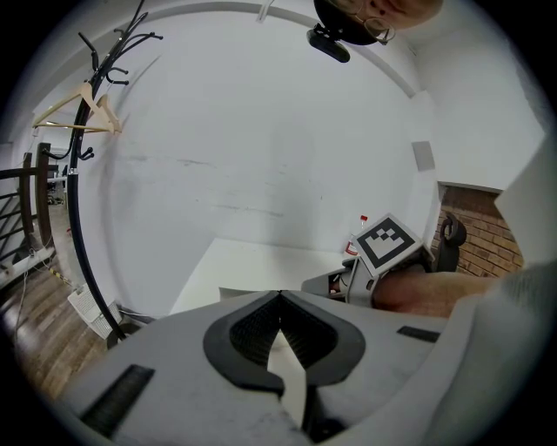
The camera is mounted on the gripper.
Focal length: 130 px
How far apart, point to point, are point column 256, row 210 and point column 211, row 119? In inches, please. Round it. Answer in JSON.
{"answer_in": 17}

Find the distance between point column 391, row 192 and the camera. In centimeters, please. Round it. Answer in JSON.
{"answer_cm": 68}

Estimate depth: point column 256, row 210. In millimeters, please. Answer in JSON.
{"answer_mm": 550}

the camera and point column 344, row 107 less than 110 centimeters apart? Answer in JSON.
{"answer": true}

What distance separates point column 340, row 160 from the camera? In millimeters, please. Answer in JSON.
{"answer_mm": 572}

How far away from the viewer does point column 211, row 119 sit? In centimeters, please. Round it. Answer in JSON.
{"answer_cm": 43}

